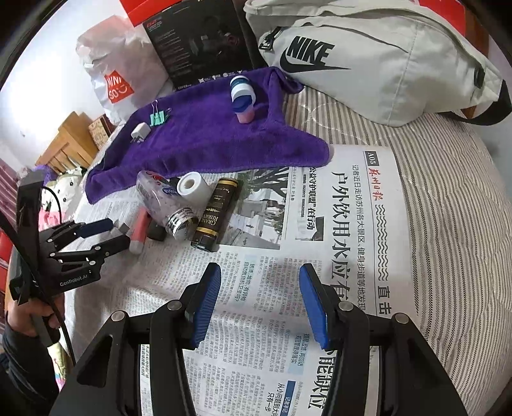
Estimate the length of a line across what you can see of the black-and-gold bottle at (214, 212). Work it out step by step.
Physical size ≈ 2.2 cm
Opposite edges: (204, 209), (225, 217)
Size in pixels = √((225 - 204)² + (217 - 209)²) = 22 px
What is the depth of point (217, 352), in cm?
12.3
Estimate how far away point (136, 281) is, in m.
0.170
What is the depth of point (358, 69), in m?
0.162
